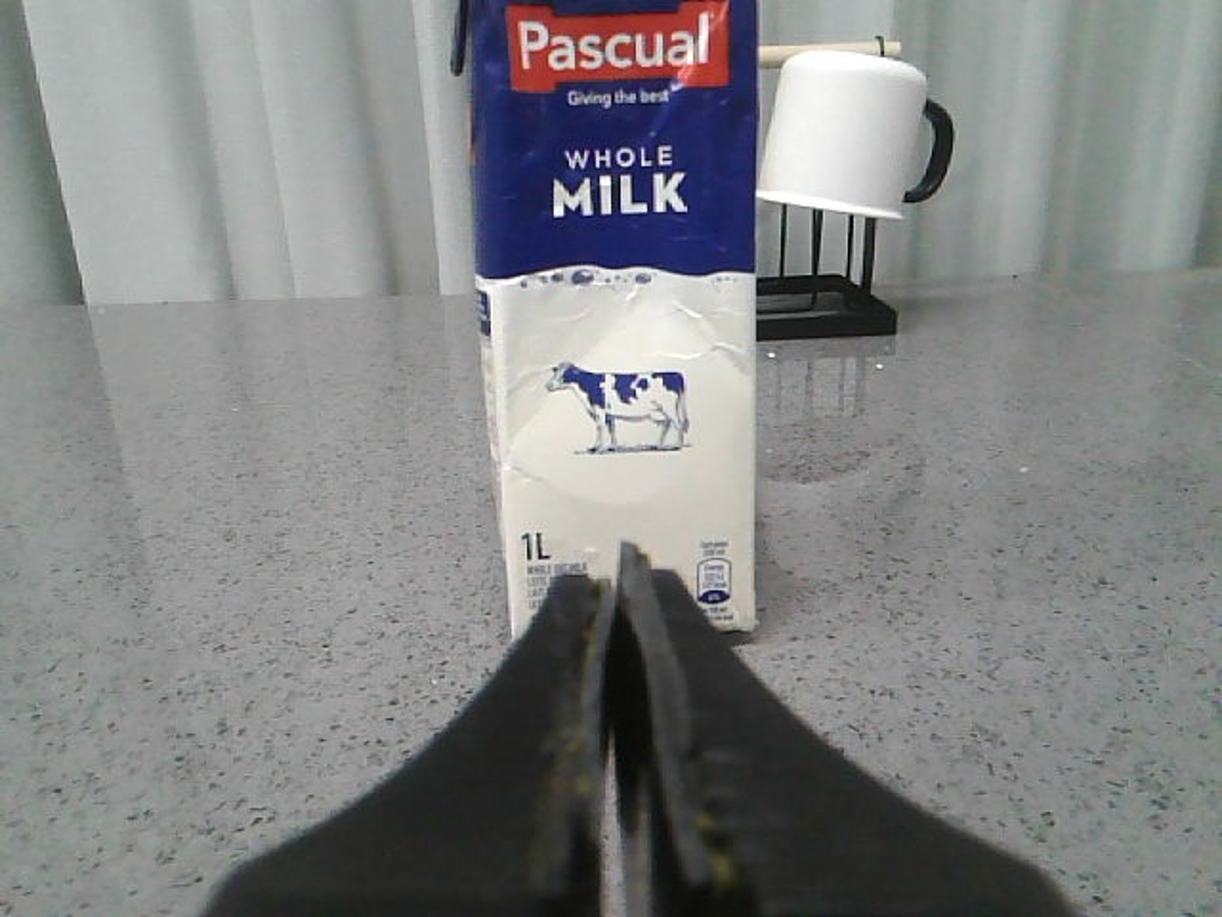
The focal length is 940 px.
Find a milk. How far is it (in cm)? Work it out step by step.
Position in the image: (613, 125)
Endpoints: (482, 317), (753, 317)
Size in pixels = 753 − 482 = 271 px
Actual size ≈ 7.4 cm
Depth = focal length × actual size ÷ size in pixels = 940 × 7.4 ÷ 271 = 25.7 cm
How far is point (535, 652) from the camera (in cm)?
8.9
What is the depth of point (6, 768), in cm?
24.8
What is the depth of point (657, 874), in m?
0.076
